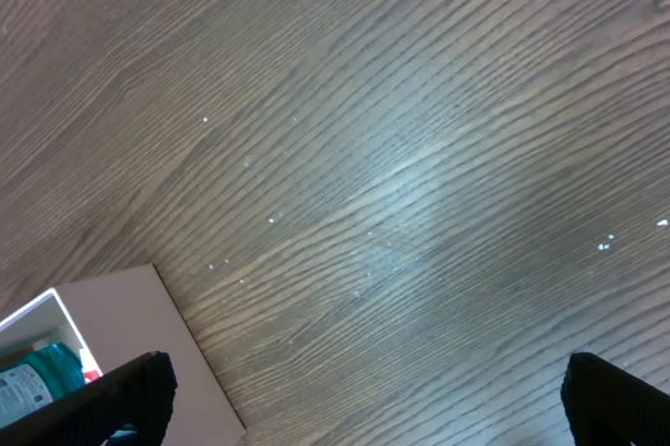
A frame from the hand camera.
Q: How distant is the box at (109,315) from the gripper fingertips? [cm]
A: 30.6
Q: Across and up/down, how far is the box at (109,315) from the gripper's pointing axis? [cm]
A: 20.2 left; 12.7 down
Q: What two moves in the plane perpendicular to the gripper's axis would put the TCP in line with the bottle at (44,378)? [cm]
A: 30.5 left; 22.2 down
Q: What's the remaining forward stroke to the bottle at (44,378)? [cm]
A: 21.7
